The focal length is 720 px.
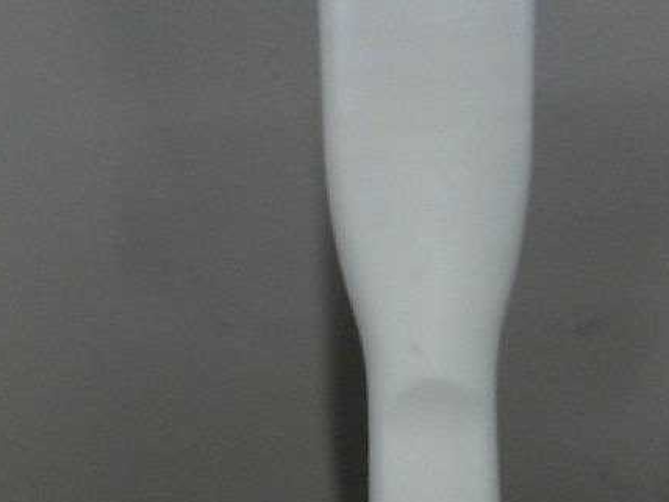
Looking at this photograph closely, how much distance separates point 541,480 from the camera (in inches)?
11.06

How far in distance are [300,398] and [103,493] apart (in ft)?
0.301

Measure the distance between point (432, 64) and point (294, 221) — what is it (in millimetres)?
184

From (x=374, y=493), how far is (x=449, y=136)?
57 millimetres

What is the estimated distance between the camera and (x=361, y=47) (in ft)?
0.359

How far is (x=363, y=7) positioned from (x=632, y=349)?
0.213 metres

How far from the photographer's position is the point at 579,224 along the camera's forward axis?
10.83 inches

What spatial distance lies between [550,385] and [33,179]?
0.224 meters

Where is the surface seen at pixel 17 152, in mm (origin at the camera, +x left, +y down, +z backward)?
(130, -40, -301)

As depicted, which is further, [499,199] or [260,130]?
[260,130]

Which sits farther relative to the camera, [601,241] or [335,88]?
[601,241]

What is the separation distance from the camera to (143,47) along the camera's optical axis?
29.2 centimetres

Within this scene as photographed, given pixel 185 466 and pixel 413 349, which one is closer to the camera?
pixel 413 349

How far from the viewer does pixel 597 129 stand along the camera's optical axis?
273 mm

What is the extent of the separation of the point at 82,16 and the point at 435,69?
23.0 cm

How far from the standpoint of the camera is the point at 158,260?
0.970ft

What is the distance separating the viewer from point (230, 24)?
0.943 feet

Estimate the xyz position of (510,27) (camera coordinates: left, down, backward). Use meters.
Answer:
(-0.027, -0.034, -0.109)

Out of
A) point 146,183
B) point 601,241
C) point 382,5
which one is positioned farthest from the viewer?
point 146,183

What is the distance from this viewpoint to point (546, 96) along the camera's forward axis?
0.901ft

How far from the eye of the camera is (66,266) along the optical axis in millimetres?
300

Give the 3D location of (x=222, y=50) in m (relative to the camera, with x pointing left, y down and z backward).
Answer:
(0.044, -0.080, -0.288)

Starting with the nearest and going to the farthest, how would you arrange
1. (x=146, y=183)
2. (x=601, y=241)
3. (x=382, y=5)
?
1. (x=382, y=5)
2. (x=601, y=241)
3. (x=146, y=183)
